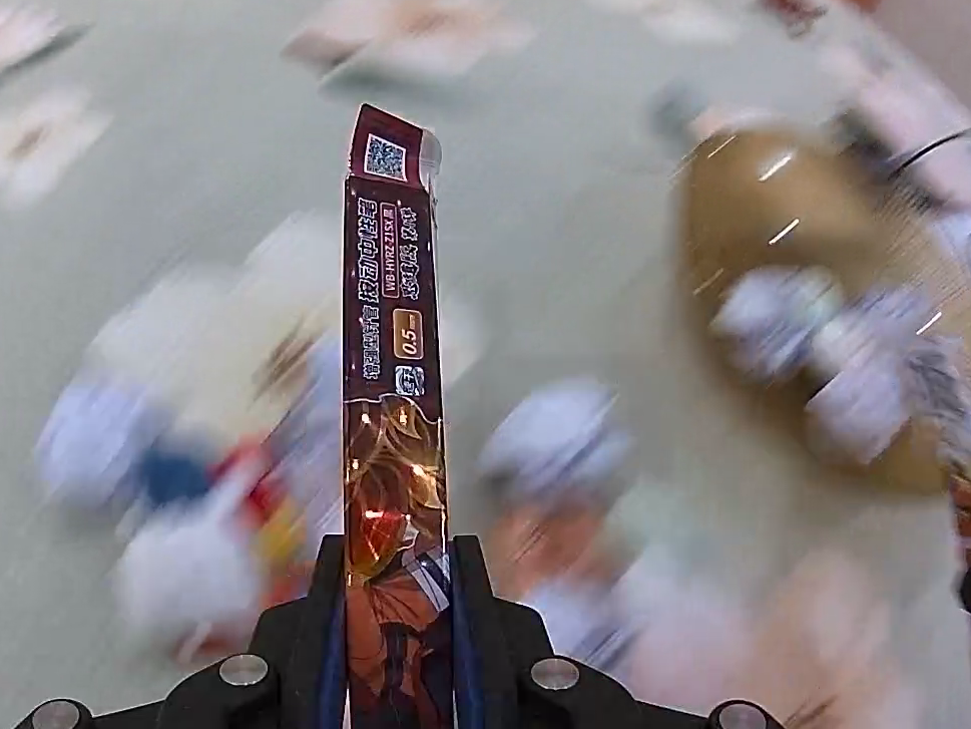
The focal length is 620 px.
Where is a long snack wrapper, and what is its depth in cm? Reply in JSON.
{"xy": [394, 456], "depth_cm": 11.0}
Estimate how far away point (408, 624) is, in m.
0.101
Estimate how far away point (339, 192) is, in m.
0.374
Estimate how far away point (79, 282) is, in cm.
32.5
